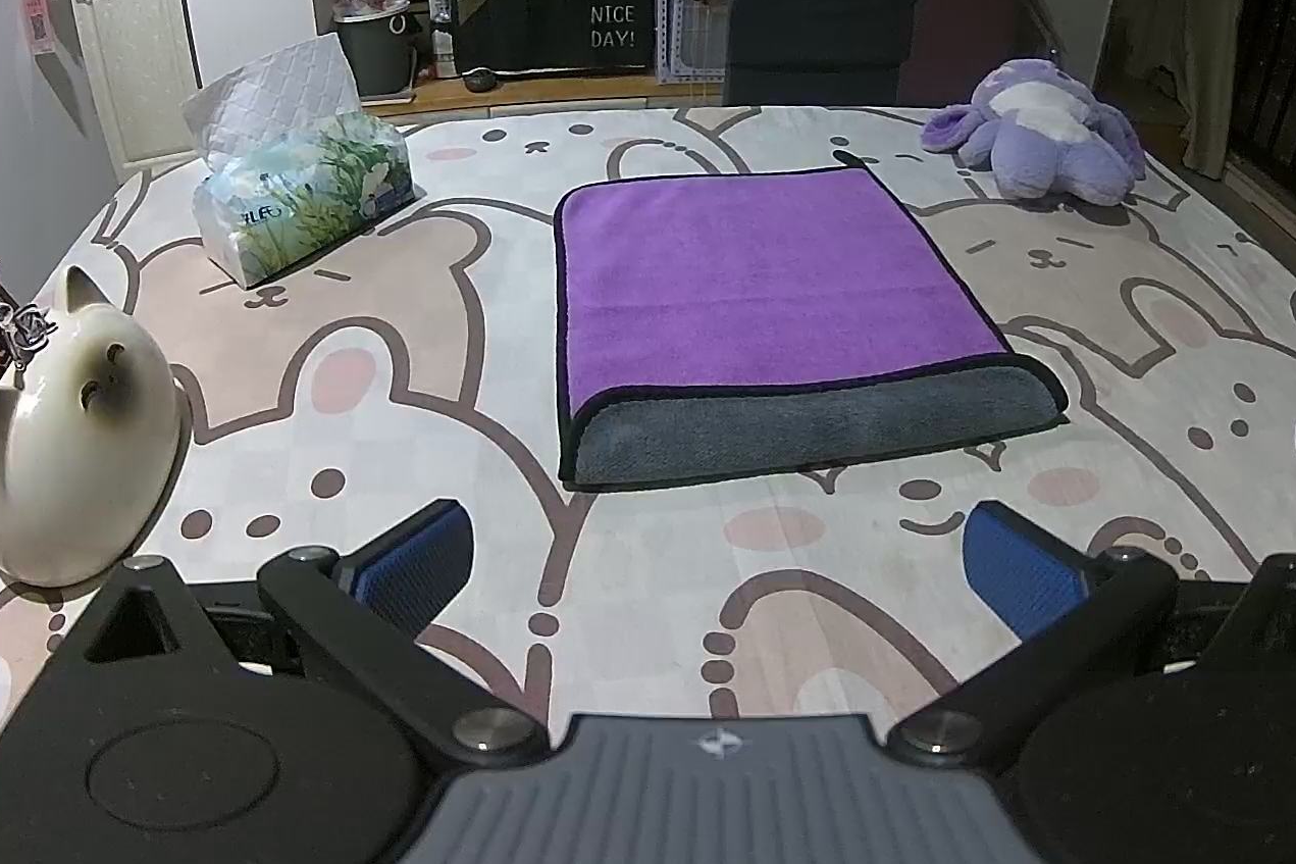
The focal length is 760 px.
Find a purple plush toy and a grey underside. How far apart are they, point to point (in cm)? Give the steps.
Purple plush toy: pixel (1028, 121), depth ≈ 67.1 cm
Grey underside: pixel (671, 440), depth ≈ 38.7 cm
Offset across the image ≈ 41.3 cm
Depth offset = 67.1 - 38.7 = 28.4 cm
Total distance = √(offset across the image² + depth offset²) = √(41.3² + 28.4²) = 50.1 cm
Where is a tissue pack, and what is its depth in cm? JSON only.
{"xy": [338, 172], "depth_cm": 52.4}
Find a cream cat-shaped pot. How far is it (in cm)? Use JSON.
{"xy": [65, 453], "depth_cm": 27.1}
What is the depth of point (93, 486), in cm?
28.6
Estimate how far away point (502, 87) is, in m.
2.165
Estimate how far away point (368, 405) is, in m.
0.418
